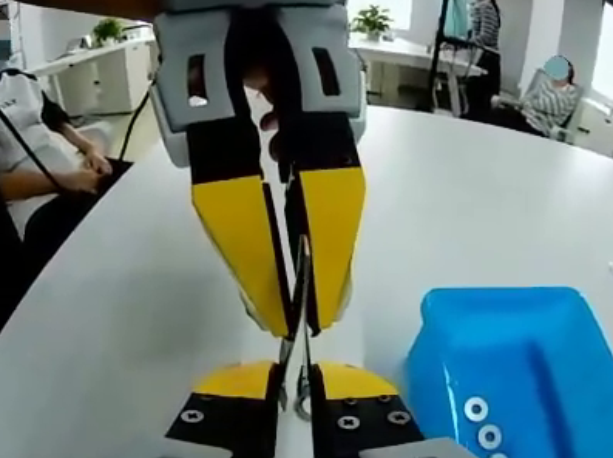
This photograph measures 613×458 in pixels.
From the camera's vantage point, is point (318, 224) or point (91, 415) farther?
point (91, 415)

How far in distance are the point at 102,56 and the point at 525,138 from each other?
3.407 meters

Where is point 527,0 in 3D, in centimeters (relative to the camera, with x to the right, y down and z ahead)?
(285.9, -286.2, 266.6)

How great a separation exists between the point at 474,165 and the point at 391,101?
2.412 meters

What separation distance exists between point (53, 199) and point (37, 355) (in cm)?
62.2

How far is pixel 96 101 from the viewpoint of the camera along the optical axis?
2746 mm

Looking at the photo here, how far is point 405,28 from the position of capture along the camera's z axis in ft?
11.257

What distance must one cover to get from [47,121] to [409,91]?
257.0 centimetres

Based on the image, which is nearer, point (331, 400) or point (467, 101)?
point (331, 400)

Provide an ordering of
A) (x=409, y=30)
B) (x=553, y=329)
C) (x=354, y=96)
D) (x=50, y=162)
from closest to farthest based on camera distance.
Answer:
(x=354, y=96), (x=553, y=329), (x=50, y=162), (x=409, y=30)

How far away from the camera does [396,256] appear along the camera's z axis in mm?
259

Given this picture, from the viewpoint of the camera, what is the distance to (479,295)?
0.160m

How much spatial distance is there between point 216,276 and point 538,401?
240 mm

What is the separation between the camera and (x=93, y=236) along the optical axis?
249 millimetres

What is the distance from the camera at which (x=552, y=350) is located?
0.543 feet

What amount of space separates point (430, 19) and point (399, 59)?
2310 mm

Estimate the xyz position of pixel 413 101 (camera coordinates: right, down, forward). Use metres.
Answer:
(0.876, -1.037, 2.423)

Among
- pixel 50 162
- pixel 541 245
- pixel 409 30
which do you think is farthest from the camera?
pixel 409 30

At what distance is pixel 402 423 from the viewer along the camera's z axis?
2.68 inches

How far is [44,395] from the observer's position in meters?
0.130

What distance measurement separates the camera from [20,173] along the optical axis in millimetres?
546

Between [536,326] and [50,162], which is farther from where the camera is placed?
[50,162]

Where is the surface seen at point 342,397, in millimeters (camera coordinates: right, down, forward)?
(10, 48, 85)
